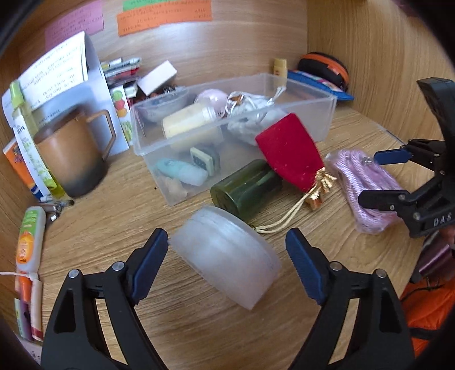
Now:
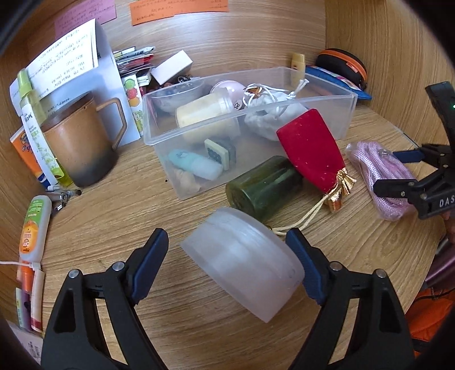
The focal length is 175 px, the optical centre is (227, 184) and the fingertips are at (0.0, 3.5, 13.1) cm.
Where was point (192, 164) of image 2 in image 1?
[180, 172]
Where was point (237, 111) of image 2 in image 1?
[220, 119]
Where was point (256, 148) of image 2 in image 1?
[239, 153]
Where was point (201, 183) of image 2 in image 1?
[188, 189]
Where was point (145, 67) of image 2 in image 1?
[132, 78]
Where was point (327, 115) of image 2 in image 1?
[306, 119]
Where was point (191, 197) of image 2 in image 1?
[179, 203]
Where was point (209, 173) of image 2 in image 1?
[195, 179]
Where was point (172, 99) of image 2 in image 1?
[158, 109]
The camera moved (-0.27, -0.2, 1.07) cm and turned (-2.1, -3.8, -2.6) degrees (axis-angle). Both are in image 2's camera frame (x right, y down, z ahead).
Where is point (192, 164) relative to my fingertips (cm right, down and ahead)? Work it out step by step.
Match in image 1: (180, 172)
Lens distortion: small
Corrected for the turn = (180, 172) rotated by (2.1, 3.8, 2.6) degrees = (193, 164)
Disparity in x = 193 − 192 = 1 px, too small to triangulate
Depth by eye ≈ 14.2 cm
Right of the camera = (x − centre x) × depth ÷ focal length = (192 − 227) × 14.2 ÷ 175 = -2.8 cm
Down from the camera = (y − centre y) × depth ÷ focal length = (164 − 184) × 14.2 ÷ 175 = -1.6 cm
From the fingertips = (right, down, depth) − fingertips = (-2.8, -1.6, 14.2) − (0.0, 3.5, 13.1) = (-2.8, -5.1, 1.1) cm
Between the fingers? no
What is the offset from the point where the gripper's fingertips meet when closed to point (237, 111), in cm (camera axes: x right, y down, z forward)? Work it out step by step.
Match in image 1: (220, 119)
Lens distortion: small
Corrected for the turn = (220, 119) rotated by (2.1, 3.8, 2.6) degrees = (235, 112)
Disparity in x = 235 − 237 = -2 px, too small to triangulate
Depth by eye ≈ 12.6 cm
Right of the camera ≈ 0.8 cm
Down from the camera ≈ -5.6 cm
From the fingertips = (right, down, depth) − fingertips = (0.8, -5.6, 12.6) − (0.0, 3.5, 13.1) = (0.8, -9.1, -0.5) cm
Between the fingers? no
